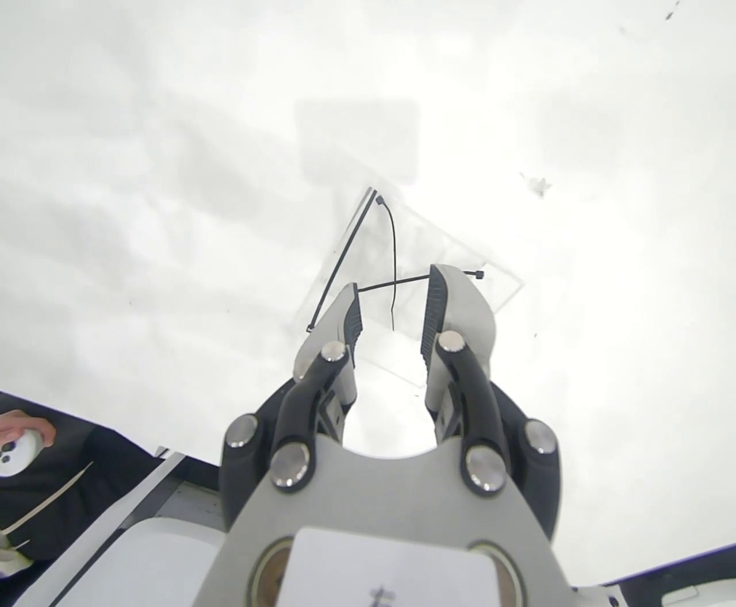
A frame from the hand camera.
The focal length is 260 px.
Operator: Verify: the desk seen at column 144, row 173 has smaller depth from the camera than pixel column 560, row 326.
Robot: yes
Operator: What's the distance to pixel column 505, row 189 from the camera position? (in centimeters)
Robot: 14.7 centimeters
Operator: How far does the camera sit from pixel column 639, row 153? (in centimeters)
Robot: 13.5 centimeters
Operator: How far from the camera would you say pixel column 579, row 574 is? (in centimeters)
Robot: 36.1 centimeters
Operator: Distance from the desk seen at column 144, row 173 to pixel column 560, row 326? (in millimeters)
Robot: 291 millimeters
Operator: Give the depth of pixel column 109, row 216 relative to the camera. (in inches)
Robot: 6.6 inches
